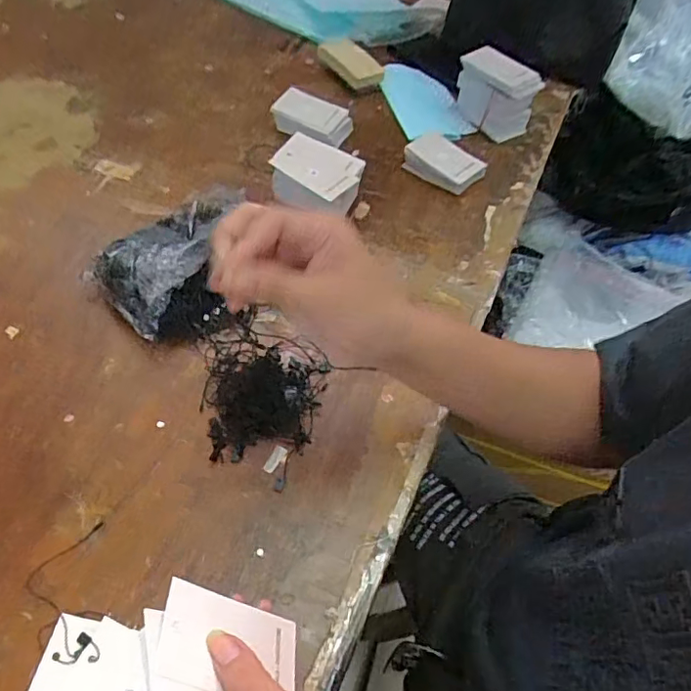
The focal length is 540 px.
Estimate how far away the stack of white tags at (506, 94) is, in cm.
68.3
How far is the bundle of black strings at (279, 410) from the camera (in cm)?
45.8
